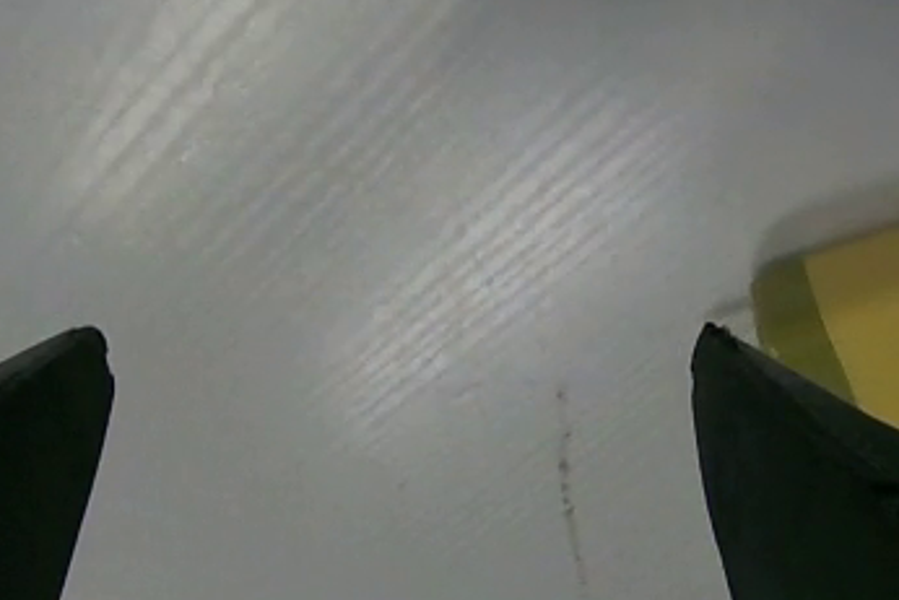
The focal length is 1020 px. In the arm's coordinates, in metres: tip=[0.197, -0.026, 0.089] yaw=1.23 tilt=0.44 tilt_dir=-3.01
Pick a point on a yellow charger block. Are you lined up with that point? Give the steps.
Yellow charger block: pixel (892, 318)
Going straight down, the gripper lands at: (493, 139)
Gap right in the image ≈ 0.082 m
Gap up in the image ≈ -0.022 m
Image right, in the arm's axes = (cos(yaw), sin(yaw)) = (cos(1.23), sin(1.23)) = (0.334, 0.942)
Image up, in the arm's axes = (-sin(yaw), cos(yaw)) = (-0.942, 0.334)
Move = gap right * image right + gap up * image up = 0.082 * (0.334, 0.942) + (-0.022) * (-0.942, 0.334) = (0.048, 0.070) m
Goal = tip + move = (0.197, -0.026) + (0.048, 0.070) = (0.245, 0.044) m
Length of the move = sqrt(0.048^2 + 0.070^2) = 0.085 m
Lined up (within 0.02 m)? 0.085 >= 0.02, so no
